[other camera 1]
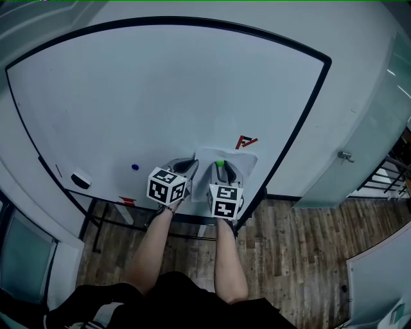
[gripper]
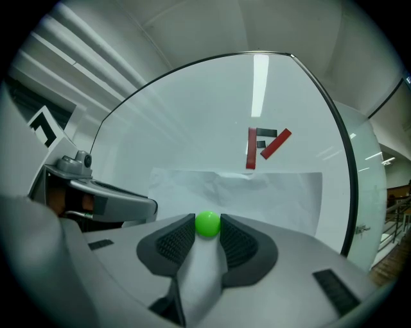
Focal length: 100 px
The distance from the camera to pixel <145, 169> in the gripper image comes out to 16.3 cm.
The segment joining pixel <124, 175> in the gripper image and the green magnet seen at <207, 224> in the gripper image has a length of 21.7 cm.
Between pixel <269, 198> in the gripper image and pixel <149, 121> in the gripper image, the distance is 27.2 cm.
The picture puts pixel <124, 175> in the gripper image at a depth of 18.5 cm.
